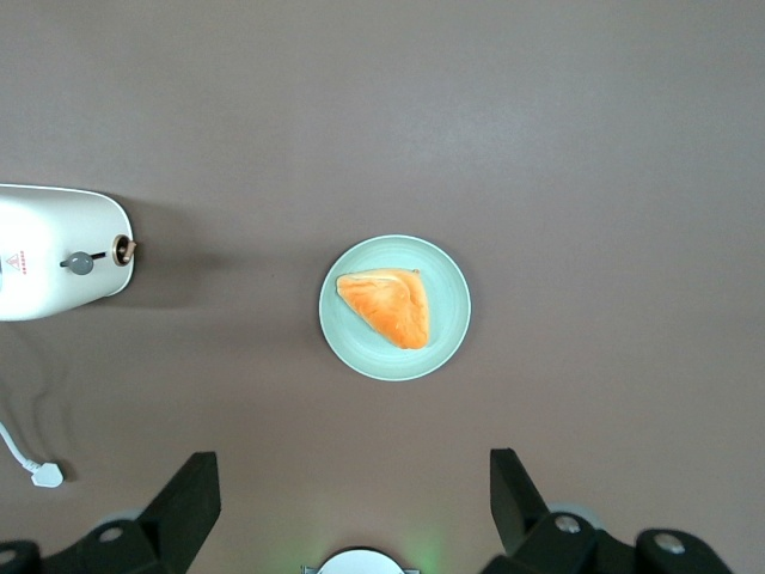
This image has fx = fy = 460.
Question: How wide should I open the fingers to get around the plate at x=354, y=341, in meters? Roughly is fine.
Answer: 0.20 meters

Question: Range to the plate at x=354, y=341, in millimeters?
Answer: 628 millimeters

